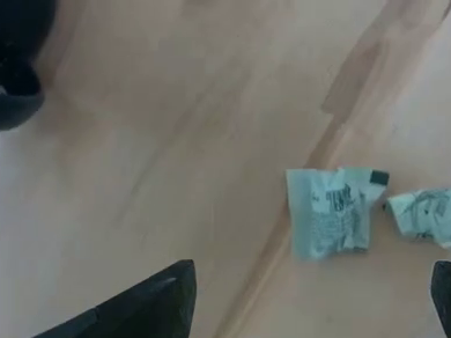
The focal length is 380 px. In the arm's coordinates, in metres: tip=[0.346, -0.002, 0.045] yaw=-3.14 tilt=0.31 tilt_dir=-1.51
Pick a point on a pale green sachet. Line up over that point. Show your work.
Pale green sachet: at (333, 196)
Spot straight below the gripper: (308, 253)
Error right in the picture ≈ 0.010 m
Error up in the picture ≈ 0.024 m
Picture right, in the arm's axes = (cos(yaw), sin(yaw)) = (cos(-3.14), sin(-3.14)) = (-1.000, -0.002)
Picture up, in the arm's axes = (-sin(yaw), cos(yaw)) = (0.002, -1.000)
Move = error right × picture right + error up × picture up = 0.010 × (-1.000, -0.002) + 0.024 × (0.002, -1.000) = (-0.010, -0.024) m
Target = tip + move = (0.346, -0.002) + (-0.010, -0.024) = (0.336, -0.026) m
Length of the move = √((-0.010)² + (-0.024)²) = 0.026 m
Lined up already (within 0.02 m)? 0.026 ≥ 0.02, so no
